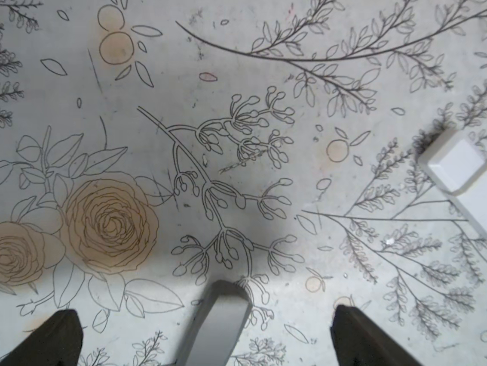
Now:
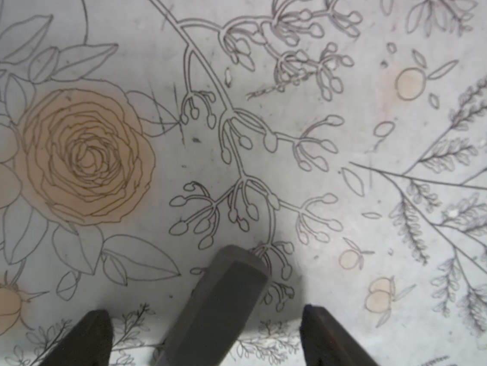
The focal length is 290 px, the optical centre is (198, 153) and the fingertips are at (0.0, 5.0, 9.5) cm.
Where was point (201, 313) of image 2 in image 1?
[201, 335]
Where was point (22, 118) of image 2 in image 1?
[64, 202]
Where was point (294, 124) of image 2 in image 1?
[256, 187]
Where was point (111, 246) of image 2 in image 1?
[131, 288]
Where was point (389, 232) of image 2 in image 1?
[341, 260]
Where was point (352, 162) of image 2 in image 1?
[304, 210]
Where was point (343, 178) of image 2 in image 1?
[299, 222]
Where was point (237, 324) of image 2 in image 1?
[231, 341]
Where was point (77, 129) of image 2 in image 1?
[102, 206]
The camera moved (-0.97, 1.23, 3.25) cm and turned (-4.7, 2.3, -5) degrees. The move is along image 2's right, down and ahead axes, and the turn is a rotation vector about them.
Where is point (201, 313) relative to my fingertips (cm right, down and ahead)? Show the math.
Same point in image 1: (201, 335)
Lens distortion: small, but non-square pixels can throw off triangulation
Depth ≈ 8.9 cm
Right of the camera ≈ 0.1 cm
Down from the camera ≈ 4.6 cm
Offset = (right, down, depth) - fingertips = (0.1, 4.6, 8.9) - (0.0, 5.0, 9.5) = (0.1, -0.4, -0.6) cm
Between the fingers? yes
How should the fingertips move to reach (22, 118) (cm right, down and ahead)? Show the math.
Same point in image 1: (64, 202)
Lens distortion: small, but non-square pixels can throw off triangulation
Depth ≈ 7.6 cm
Right of the camera = (x - centre x) * depth / focal length = (22 - 198) * 7.6 / 290 = -4.6 cm
Down from the camera = (y - centre y) * depth / focal length = (118 - 153) * 7.6 / 290 = -0.9 cm
Offset = (right, down, depth) - fingertips = (-4.6, -0.9, 7.6) - (0.0, 5.0, 9.5) = (-4.6, -5.9, -1.9) cm
Between the fingers? no
